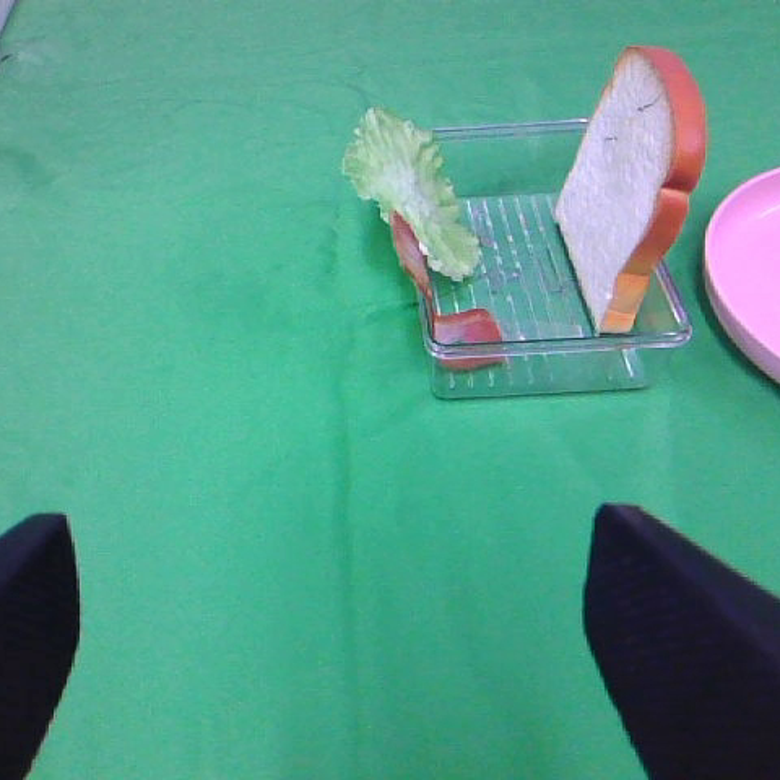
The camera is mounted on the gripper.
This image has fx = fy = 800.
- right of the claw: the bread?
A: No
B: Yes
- B: Yes
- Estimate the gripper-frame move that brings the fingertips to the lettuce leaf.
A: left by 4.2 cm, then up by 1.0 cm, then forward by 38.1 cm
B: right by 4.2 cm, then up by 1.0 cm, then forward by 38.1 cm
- B: right by 4.2 cm, then up by 1.0 cm, then forward by 38.1 cm
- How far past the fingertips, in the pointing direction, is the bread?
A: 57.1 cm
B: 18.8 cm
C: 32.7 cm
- C: 32.7 cm
